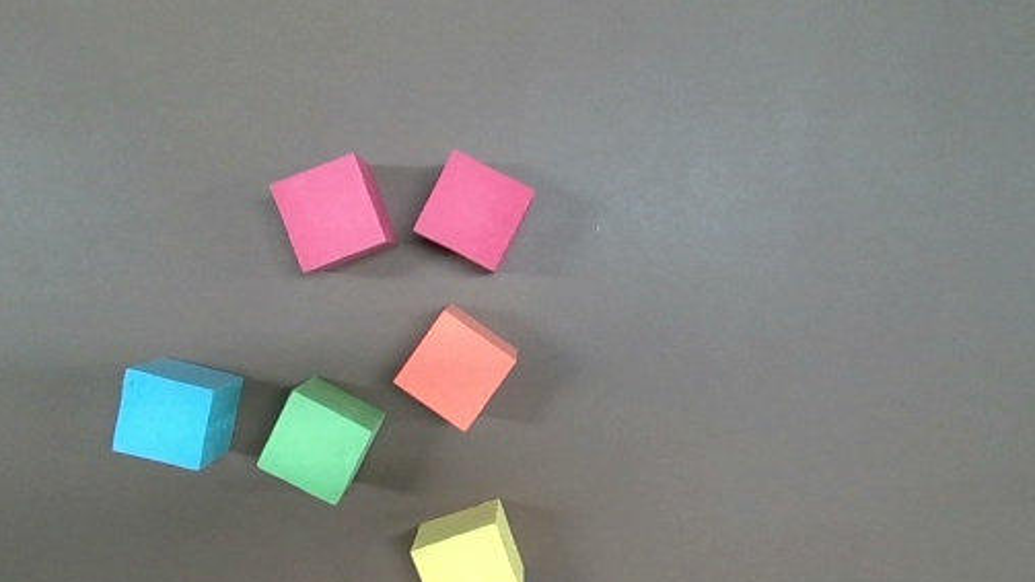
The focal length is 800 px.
Dragging the mouse pointer from the blue block at x=175, y=404 to the red foam cube at x=332, y=204 in this image, which way would it move, right or left?
right
In the camera image, which way does the gripper travel when it goes straight from the red foam cube at x=332, y=204 over to the blue block at x=175, y=404: left or right?
left
